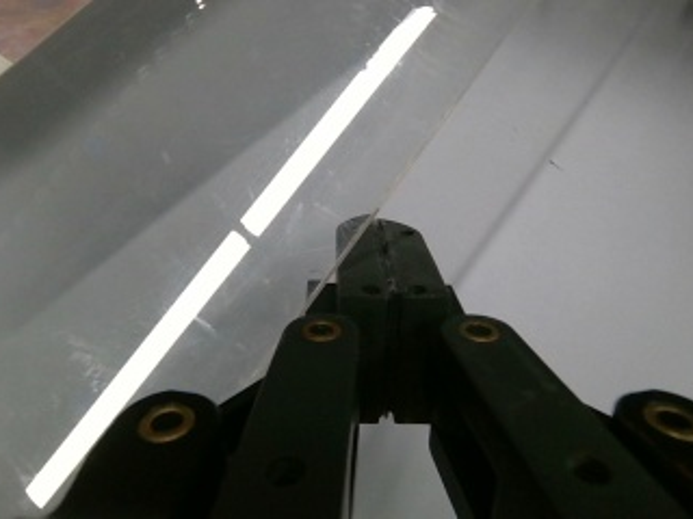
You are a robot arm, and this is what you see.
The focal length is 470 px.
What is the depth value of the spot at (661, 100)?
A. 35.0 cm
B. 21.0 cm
B. 21.0 cm

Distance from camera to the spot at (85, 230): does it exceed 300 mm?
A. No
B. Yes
A. No

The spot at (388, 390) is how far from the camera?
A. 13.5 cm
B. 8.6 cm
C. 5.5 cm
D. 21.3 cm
B. 8.6 cm

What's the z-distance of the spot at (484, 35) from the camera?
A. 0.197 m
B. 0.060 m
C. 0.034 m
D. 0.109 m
A. 0.197 m

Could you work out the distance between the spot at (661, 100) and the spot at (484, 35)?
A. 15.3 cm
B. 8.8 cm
B. 8.8 cm

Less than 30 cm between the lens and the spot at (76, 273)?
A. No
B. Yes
B. Yes

